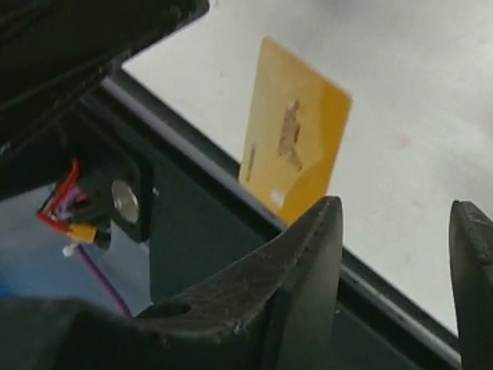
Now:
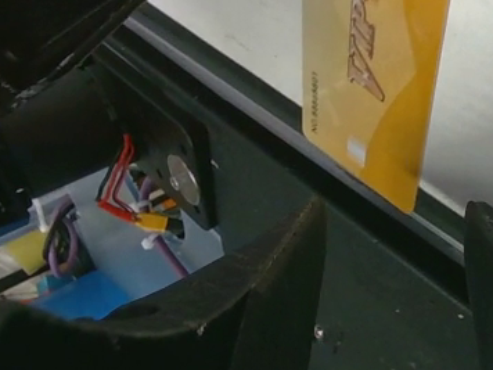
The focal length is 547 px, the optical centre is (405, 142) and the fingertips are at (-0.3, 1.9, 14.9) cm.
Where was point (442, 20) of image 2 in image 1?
[340, 134]
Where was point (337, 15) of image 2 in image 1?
[275, 113]
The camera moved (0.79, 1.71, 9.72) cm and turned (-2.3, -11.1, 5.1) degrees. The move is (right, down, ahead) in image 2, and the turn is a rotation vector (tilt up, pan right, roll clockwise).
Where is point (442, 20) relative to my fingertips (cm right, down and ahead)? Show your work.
Match in image 1: (340, 134)
Lens distortion: small
Corrected for the turn = (340, 134) rotated by (2.3, 11.1, -5.1) degrees = (445, 113)
Parallax in y = 113 − 20 = 93 px
Pixels from centre = 113 − 142 = -29 px
Depth = (focal length × move down − pixels from centre × move ahead) ÷ parallax = (547 × 1.71 − (-29) × 9.72) ÷ 93 = (935.37 − (-281.88)) ÷ 93 = 1217.25 ÷ 93 = 13.1 cm
Right of the camera = (x − centre x) × depth ÷ focal length = (442 − 405) × 13.1 ÷ 547 = 0.9 cm
Down from the camera = (y − centre y) × depth ÷ focal length = (20 − 142) × 13.1 ÷ 547 = -2.9 cm
Offset = (right, down, depth) − fingertips = (0.9, -2.9, 13.1) − (-0.3, 1.9, 14.9) = (1.2, -4.8, -1.8) cm
Would closing now pinch that exact spot? no
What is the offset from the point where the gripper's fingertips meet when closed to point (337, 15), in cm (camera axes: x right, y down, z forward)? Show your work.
Match in image 1: (275, 113)
Lens distortion: small
Corrected for the turn = (275, 113) rotated by (2.3, 11.1, -5.1) degrees = (380, 99)
Parallax in y = 99 − 15 = 84 px
Pixels from centre = 99 − 142 = -43 px
Depth = (focal length × move down − pixels from centre × move ahead) ÷ parallax = (547 × 1.71 − (-43) × 9.72) ÷ 84 = (935.37 − (-417.96)) ÷ 84 = 1353.33 ÷ 84 = 16.1 cm
Right of the camera = (x − centre x) × depth ÷ focal length = (337 − 405) × 16.1 ÷ 547 = -2.0 cm
Down from the camera = (y − centre y) × depth ÷ focal length = (15 − 142) × 16.1 ÷ 547 = -3.7 cm
Offset = (right, down, depth) − fingertips = (-2.0, -3.7, 16.1) − (-0.3, 1.9, 14.9) = (-1.7, -5.6, 1.2) cm
Would closing now pinch that exact spot? no
